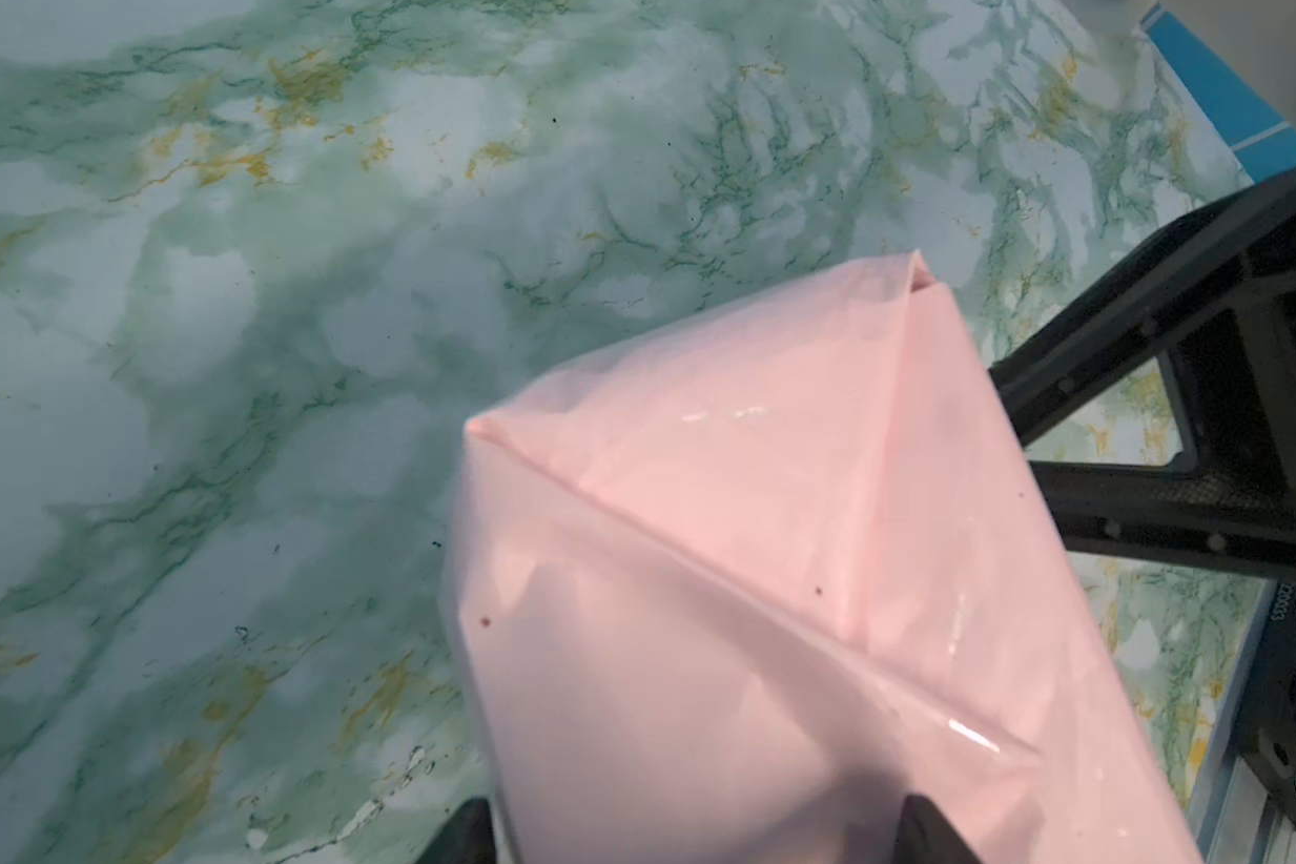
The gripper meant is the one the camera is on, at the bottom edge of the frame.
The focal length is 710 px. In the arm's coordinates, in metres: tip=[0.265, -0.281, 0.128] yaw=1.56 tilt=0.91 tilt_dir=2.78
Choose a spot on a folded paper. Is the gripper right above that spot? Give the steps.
Folded paper: at (731, 630)
Spot straight below the gripper: (683, 837)
Gap right in the image ≈ 0.001 m
Gap up in the image ≈ 0.024 m
Image right, in the arm's axes = (cos(yaw), sin(yaw)) = (cos(1.56), sin(1.56)) = (0.011, 1.000)
Image up, in the arm's axes = (-sin(yaw), cos(yaw)) = (-1.000, 0.011)
Move = gap right × image right + gap up × image up = 0.001 × (0.011, 1.000) + 0.024 × (-1.000, 0.011) = (-0.024, 0.001) m
New position = tip + move = (0.265, -0.281) + (-0.024, 0.001) = (0.241, -0.280) m
Length of the move = √((-0.024)² + 0.001²) = 0.024 m
Lined up (within 0.02 m)? 0.024 ≥ 0.02, so no
